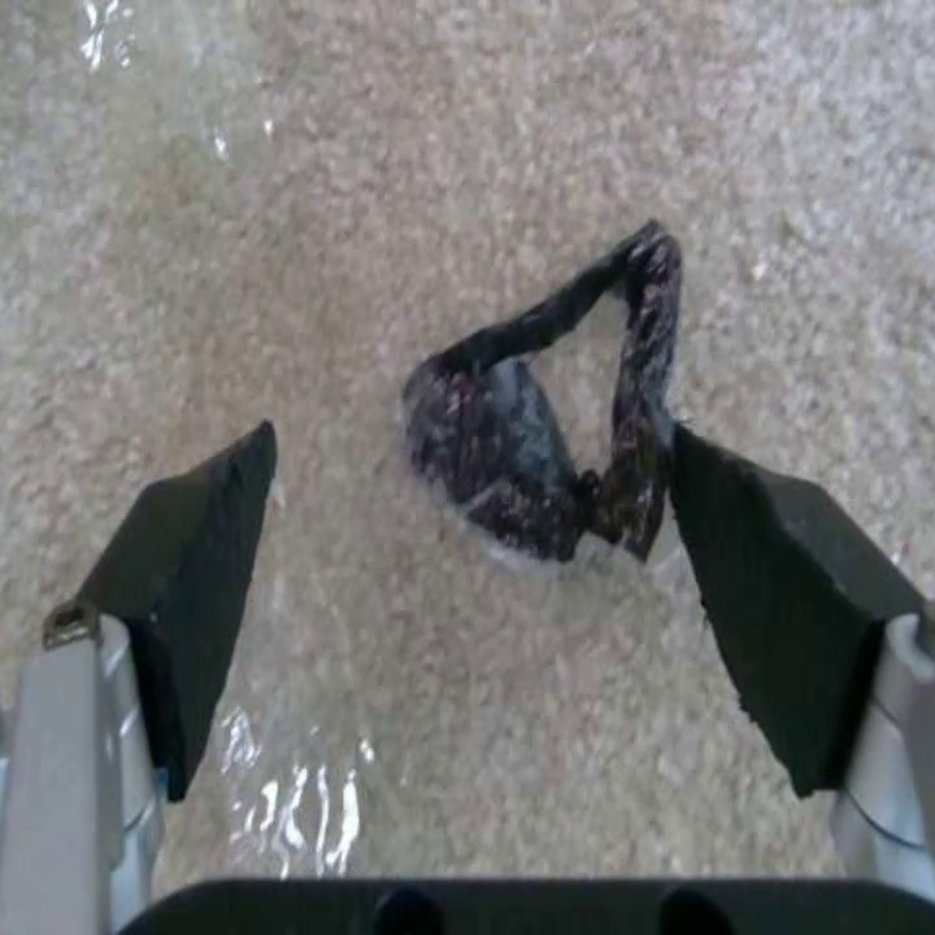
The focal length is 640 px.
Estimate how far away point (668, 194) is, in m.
0.135
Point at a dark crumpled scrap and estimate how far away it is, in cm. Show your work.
Position in the image: (540, 434)
Opposite edges: (406, 381), (667, 395)
Size in the image = √((667 − 406)² + (395 − 381)²) = 261 px
Physical size ≈ 5.4 cm
Depth = focal length × physical size / size in the image = 640 × 5.4 / 261 = 13.2 cm
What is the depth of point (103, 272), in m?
0.148
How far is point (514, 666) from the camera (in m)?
0.130
